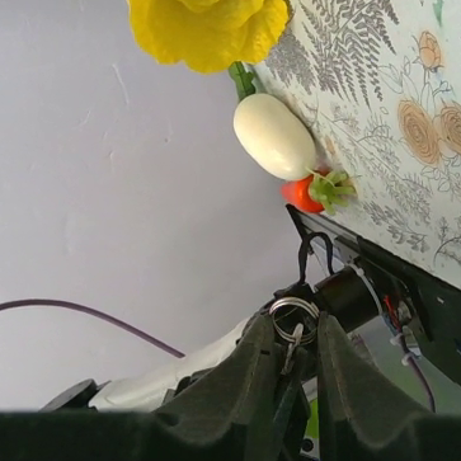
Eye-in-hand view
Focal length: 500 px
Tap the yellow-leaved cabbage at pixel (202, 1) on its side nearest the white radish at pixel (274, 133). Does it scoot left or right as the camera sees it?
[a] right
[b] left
b
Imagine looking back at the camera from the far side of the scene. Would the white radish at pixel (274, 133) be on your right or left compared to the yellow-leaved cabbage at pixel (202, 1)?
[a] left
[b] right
a
